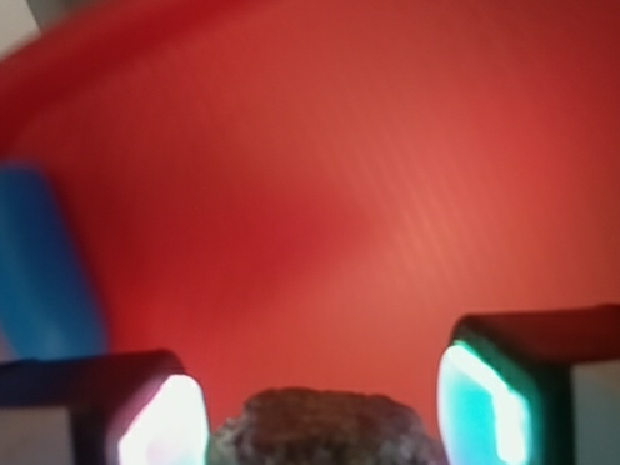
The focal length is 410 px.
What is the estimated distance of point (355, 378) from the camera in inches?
6.34

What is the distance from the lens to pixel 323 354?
0.524 feet

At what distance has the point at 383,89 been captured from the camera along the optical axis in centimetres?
14.9

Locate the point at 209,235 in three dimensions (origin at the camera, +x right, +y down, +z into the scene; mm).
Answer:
(-38, 1, 155)

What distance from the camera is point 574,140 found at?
15.0 cm

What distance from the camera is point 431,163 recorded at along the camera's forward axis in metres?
0.152

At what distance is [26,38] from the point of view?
0.143 metres

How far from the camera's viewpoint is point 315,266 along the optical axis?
0.513ft

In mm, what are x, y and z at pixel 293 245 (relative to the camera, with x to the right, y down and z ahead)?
(-6, 5, 155)

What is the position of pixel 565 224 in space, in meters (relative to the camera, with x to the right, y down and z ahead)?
(0.099, -0.003, 0.154)

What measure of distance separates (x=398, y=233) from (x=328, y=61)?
0.222 ft

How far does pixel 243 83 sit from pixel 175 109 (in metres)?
0.026

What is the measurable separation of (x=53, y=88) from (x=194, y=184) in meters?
0.062

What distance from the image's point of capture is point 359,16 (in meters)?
0.146

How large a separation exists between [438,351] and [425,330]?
0.034ft

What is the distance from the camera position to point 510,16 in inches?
5.72

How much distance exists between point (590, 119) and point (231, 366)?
0.550 feet

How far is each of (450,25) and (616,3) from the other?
68 mm
